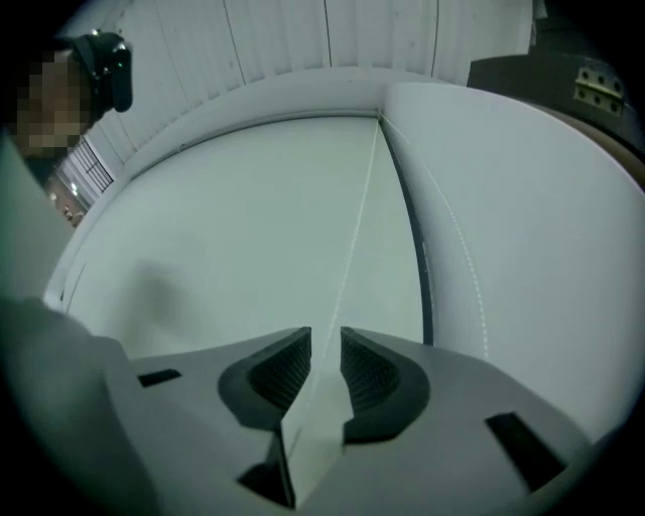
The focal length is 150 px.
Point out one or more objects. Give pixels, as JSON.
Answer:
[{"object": "chain", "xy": [356, 234]}]

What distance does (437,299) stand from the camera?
193 millimetres

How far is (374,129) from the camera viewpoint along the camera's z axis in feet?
1.877

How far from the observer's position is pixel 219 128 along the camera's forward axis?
0.837m

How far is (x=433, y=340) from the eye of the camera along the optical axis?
0.575 ft

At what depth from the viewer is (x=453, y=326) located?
14.7cm

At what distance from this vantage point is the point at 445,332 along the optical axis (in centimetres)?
15.6
